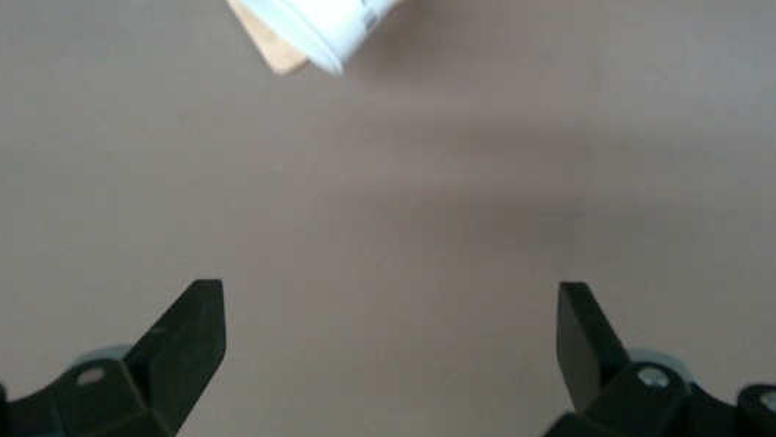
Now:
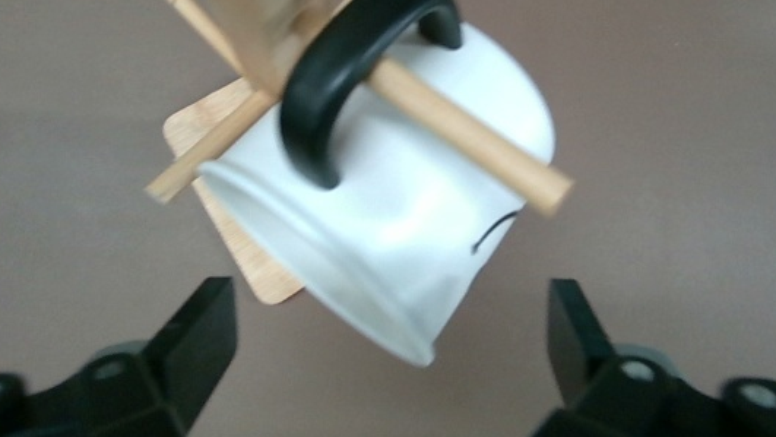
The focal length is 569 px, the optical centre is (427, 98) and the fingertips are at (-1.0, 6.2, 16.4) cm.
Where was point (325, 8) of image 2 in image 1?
out of view
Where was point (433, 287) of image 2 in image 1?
[333, 19]
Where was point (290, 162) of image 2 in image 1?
out of view
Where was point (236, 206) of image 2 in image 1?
out of view
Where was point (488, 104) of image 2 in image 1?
out of view
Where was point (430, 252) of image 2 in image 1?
out of view
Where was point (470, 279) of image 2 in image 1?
[363, 19]
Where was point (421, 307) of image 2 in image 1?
[327, 33]
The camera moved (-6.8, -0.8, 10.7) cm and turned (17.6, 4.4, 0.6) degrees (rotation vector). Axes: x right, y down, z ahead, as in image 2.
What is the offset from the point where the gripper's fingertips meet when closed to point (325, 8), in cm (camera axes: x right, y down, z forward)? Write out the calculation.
In image 1: out of view, so can't triangulate
Estimated depth ≈ 15.8 cm
Right of the camera = (x − centre x) × depth / focal length = (325 − 427) × 15.8 / 569 = -2.8 cm
Down from the camera = (y − centre y) × depth / focal length = (8 − 98) × 15.8 / 569 = -2.5 cm
From the fingertips = (right, down, depth) − fingertips = (-2.8, -2.5, 15.8) − (-1.0, 6.2, 16.4) = (-1.8, -8.7, -0.6) cm
Would closing now pinch that exact spot? no
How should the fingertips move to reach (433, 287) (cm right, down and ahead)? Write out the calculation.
In image 1: (333, 19)
Lens distortion: small
With the camera's turn undone = (333, 19) rotated by (-17.6, -4.4, -0.6) degrees = (287, 197)
Disparity in x = 287 − 433 = -146 px
Pixels from centre = 287 − 427 = -140 px
Depth = (focal length × move right − pixels from centre × move ahead) / disparity = (569 × (-6.8) − (-140) × 10.7) / (-146) = (-3869.2 − (-1498)) / (-146) = -2371.2 / (-146) = 16.2 cm
Right of the camera = (x − centre x) × depth / focal length = (433 − 427) × 16.2 / 569 = 0.2 cm
Down from the camera = (y − centre y) × depth / focal length = (287 − 98) × 16.2 / 569 = 5.4 cm
From the fingertips = (right, down, depth) − fingertips = (0.2, 5.4, 16.2) − (-1.0, 6.2, 16.4) = (1.2, -0.8, -0.2) cm
Would closing now pinch that exact spot? yes
